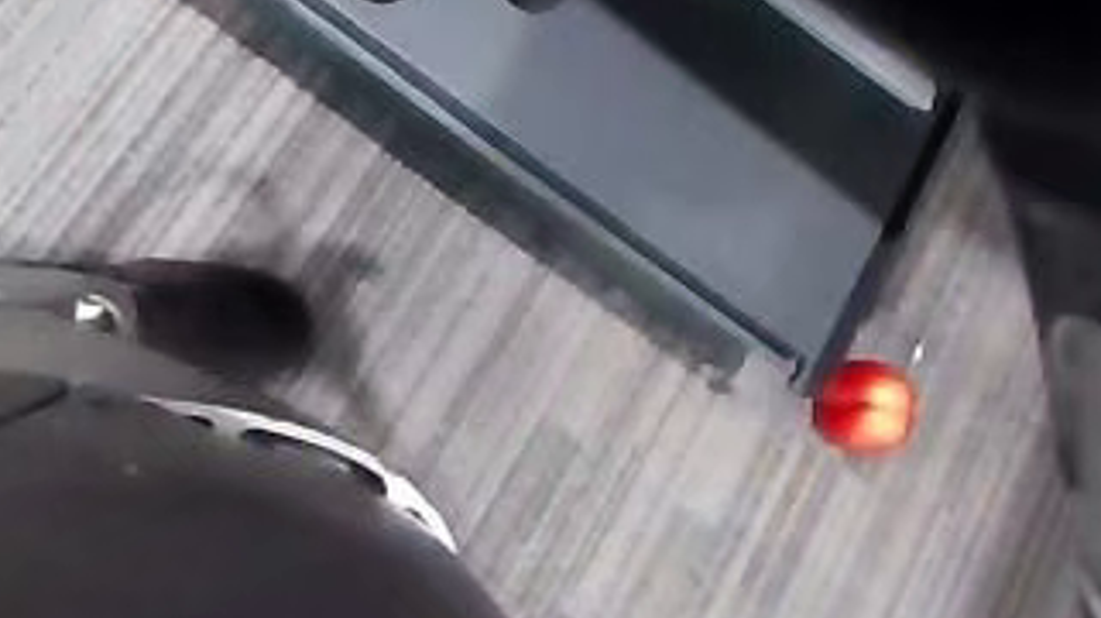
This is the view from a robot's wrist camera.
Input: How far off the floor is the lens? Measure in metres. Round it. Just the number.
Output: 0.59
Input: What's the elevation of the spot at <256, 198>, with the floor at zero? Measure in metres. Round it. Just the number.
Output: 0.00
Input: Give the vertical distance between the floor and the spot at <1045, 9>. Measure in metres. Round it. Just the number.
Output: 0.54
